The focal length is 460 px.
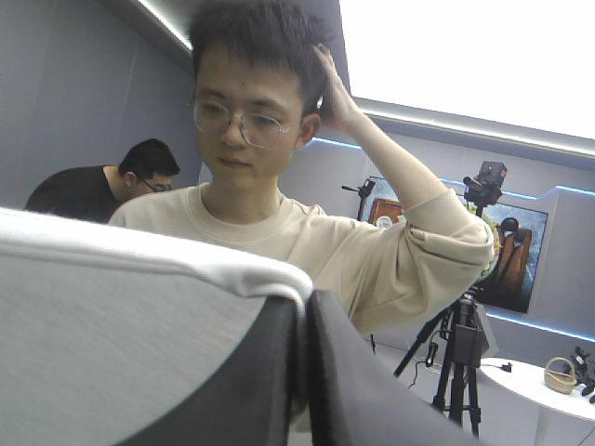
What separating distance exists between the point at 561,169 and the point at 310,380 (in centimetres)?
497.2

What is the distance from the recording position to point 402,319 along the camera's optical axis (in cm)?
66.3

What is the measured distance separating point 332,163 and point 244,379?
431.8 centimetres

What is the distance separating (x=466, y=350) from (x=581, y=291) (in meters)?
3.602

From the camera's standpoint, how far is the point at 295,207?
28.66 inches

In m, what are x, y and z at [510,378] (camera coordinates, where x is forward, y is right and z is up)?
(2.478, 1.146, -0.947)

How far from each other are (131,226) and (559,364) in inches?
104.28

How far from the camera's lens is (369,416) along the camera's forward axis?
67 millimetres

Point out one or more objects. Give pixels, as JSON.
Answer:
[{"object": "T-shirt", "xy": [139, 266]}]

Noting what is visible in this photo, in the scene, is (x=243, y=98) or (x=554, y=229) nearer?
(x=243, y=98)

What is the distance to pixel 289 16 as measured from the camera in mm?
572

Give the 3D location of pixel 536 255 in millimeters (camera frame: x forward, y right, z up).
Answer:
(4410, 2288, -519)

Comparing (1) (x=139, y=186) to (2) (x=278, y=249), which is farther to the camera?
(1) (x=139, y=186)

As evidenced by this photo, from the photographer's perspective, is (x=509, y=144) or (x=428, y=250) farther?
(x=509, y=144)

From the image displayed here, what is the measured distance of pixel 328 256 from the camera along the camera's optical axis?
27.00 inches

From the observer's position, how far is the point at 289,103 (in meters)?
0.595

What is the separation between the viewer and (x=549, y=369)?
2.536 metres

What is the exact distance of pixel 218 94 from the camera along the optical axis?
576 millimetres
